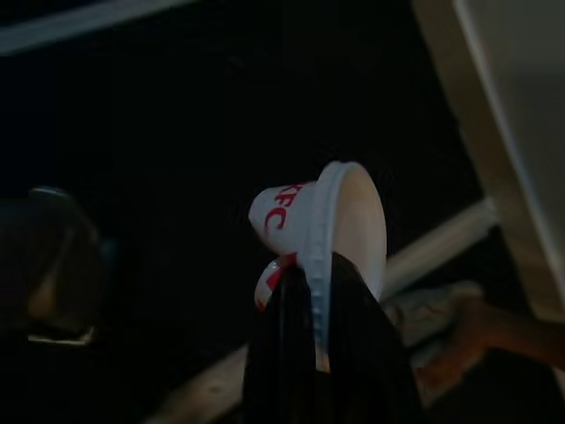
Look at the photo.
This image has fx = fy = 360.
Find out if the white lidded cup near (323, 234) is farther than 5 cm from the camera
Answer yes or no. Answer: Yes.
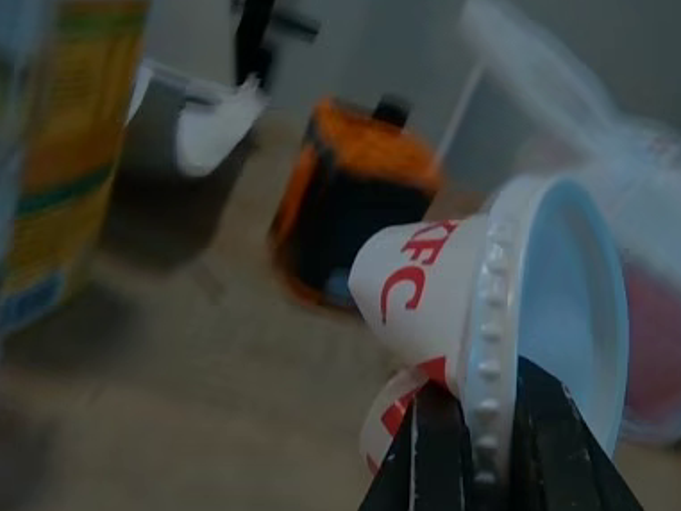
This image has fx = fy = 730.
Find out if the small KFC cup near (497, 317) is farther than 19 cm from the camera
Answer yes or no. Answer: No.
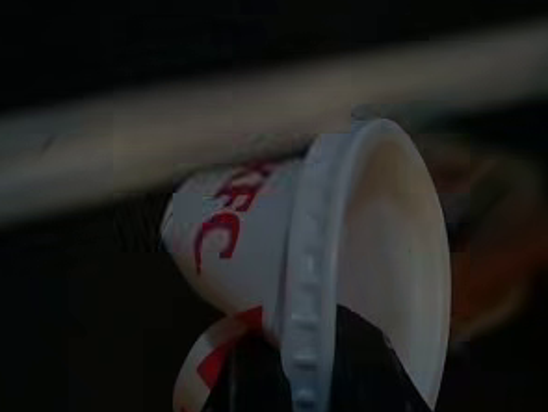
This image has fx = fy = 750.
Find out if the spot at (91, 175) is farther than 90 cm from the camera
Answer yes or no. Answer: No.
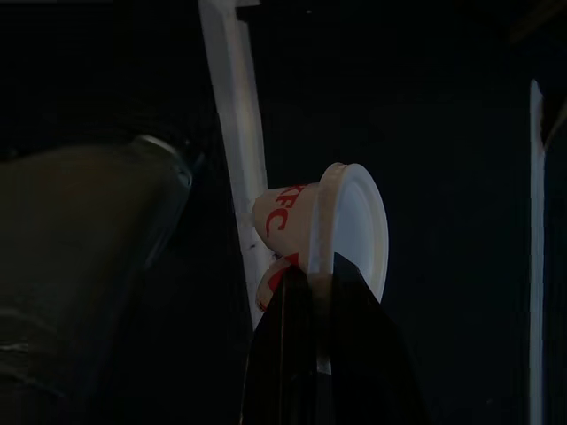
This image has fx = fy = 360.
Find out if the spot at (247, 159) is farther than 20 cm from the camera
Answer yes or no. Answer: Yes.
